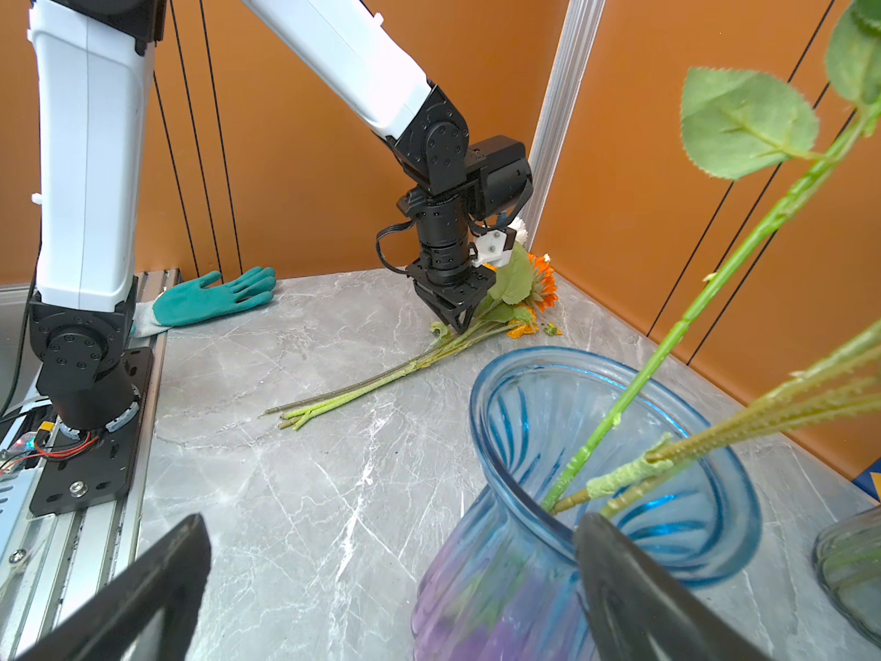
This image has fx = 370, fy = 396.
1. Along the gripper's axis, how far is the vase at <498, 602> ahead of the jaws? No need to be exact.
Around 4cm
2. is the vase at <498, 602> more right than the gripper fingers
Yes
